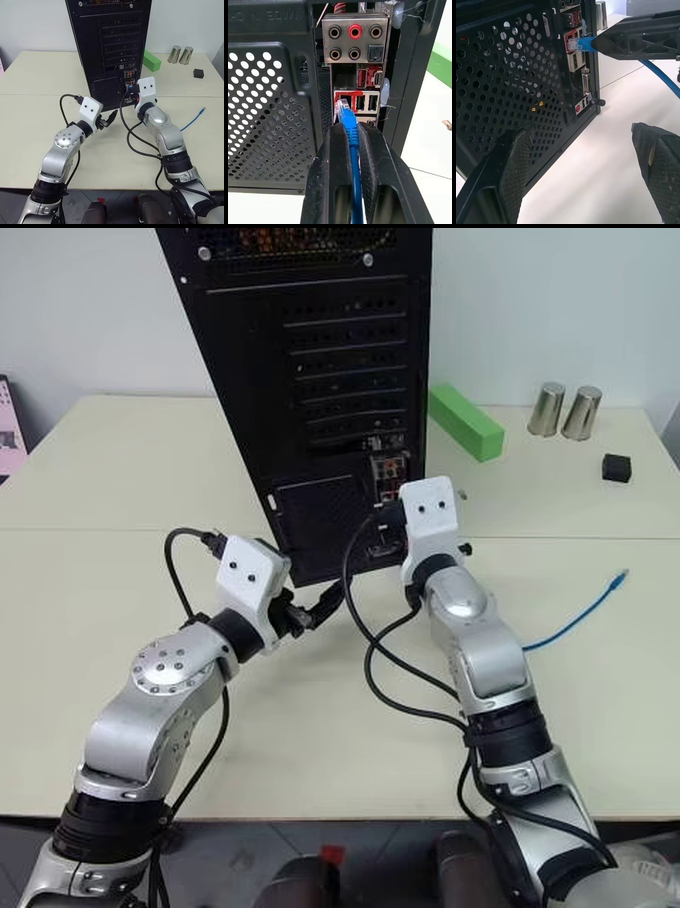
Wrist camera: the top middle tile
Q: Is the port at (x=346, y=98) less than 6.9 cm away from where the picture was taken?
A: No
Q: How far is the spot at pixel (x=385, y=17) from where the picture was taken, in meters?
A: 0.100 m
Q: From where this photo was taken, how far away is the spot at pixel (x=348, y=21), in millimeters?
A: 101 mm
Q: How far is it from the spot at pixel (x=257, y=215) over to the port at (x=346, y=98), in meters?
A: 0.153 m
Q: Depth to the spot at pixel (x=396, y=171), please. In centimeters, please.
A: 6.3 cm
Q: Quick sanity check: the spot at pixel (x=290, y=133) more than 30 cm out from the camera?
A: No
